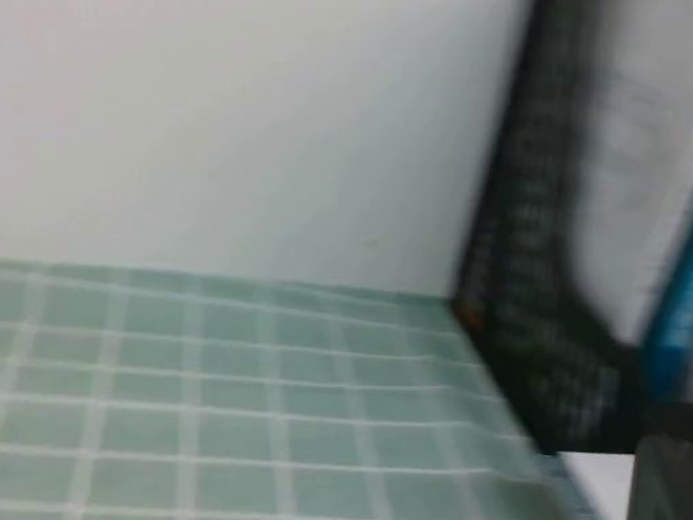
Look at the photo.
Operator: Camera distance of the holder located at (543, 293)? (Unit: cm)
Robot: 50.2
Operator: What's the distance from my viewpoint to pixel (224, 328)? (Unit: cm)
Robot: 55.2
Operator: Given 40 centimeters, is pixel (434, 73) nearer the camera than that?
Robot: no
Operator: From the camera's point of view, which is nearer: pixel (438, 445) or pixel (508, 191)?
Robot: pixel (438, 445)
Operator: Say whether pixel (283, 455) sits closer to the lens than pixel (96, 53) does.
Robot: yes
